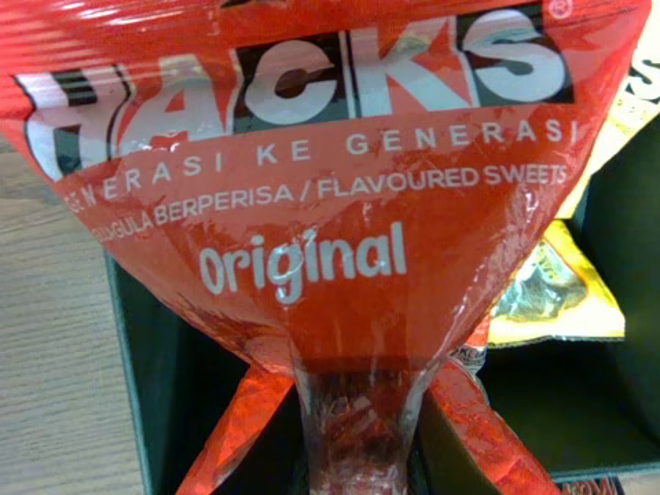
> Which is farther out, the point at (645, 256) or the point at (50, 403)?
the point at (50, 403)
> Which one's further back, the point at (596, 178) or the point at (605, 140)?
the point at (596, 178)
> How far from the camera would you say the point at (91, 246) is?
198 mm
